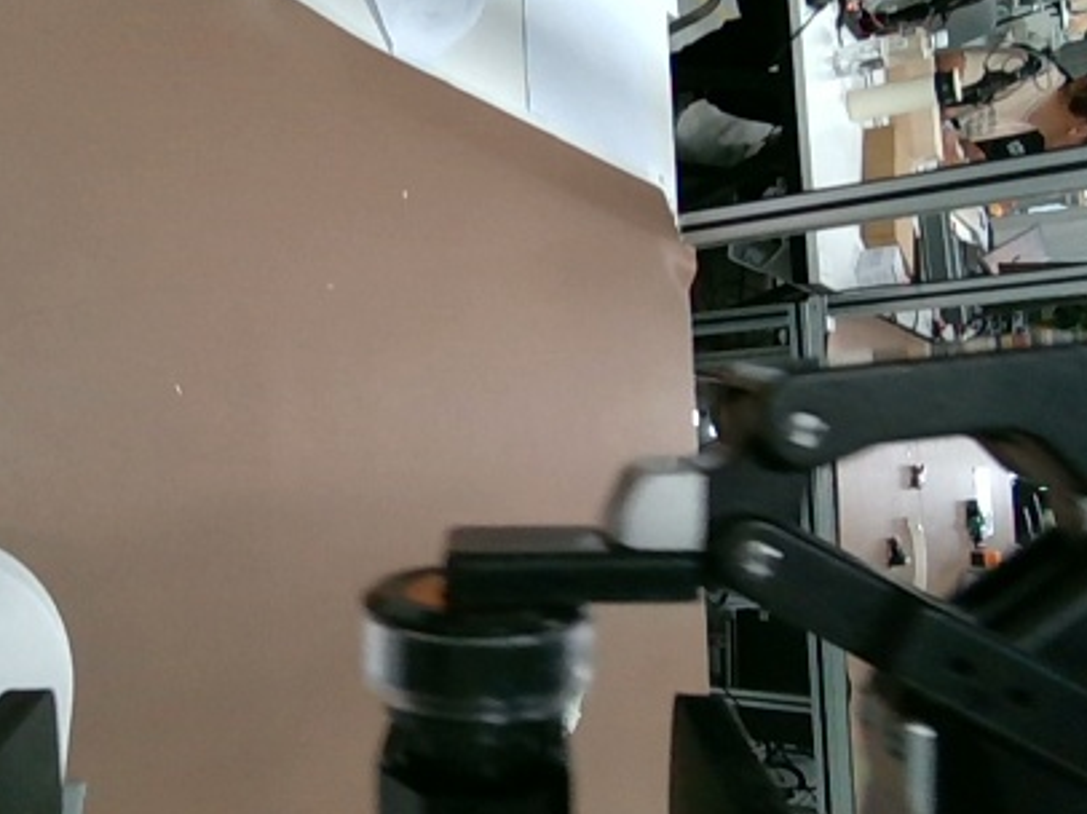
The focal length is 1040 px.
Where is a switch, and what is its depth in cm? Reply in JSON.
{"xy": [469, 775], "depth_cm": 21.4}
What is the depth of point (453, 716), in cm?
21.5
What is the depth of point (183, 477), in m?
0.631
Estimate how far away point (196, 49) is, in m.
0.668
